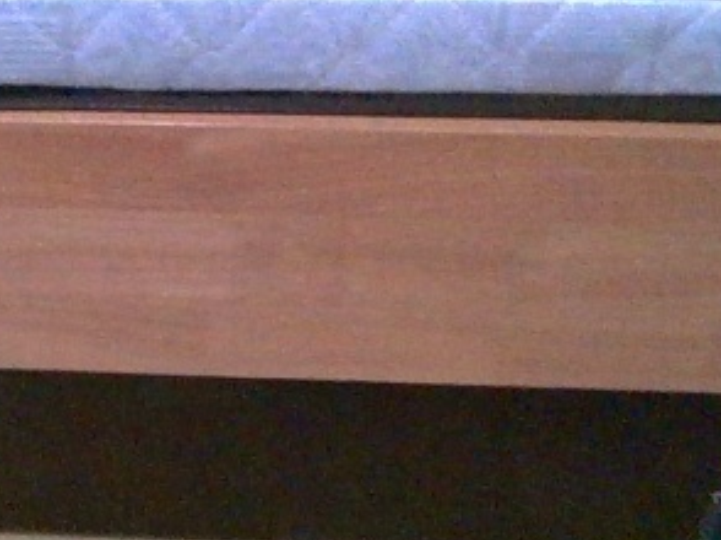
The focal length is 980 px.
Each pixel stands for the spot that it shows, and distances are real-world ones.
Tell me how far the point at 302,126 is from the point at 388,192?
0.06 m

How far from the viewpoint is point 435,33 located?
555 millimetres

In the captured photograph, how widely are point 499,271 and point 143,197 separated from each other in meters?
0.21

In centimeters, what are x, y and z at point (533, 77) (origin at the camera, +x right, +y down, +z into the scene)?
(9.5, -10.8, 57.5)

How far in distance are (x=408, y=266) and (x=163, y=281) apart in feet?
0.47

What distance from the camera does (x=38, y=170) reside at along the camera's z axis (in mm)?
531

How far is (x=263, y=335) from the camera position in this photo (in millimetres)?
594

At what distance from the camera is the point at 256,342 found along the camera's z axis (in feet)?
1.96

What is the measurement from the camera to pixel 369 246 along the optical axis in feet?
1.89

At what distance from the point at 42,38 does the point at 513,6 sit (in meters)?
0.26

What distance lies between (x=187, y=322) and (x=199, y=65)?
15.3cm

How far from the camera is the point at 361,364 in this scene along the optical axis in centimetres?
60.8

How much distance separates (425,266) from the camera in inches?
23.04

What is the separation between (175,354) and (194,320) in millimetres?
26

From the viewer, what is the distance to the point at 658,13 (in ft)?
1.85

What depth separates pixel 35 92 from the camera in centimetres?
54.3

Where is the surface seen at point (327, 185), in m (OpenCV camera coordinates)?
(-0.020, -0.047, 0.556)

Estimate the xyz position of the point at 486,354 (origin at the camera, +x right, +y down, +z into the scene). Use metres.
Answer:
(0.075, 0.052, 0.613)
